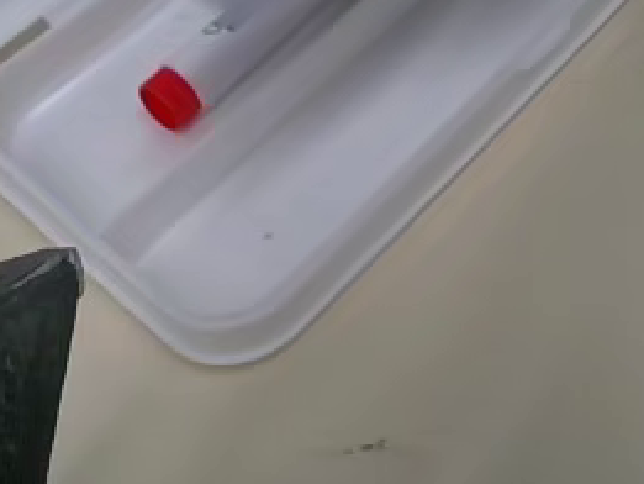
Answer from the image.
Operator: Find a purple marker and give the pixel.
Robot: Not in view
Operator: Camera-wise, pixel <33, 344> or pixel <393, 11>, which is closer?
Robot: Pixel <33, 344>
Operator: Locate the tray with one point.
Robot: <260, 201>
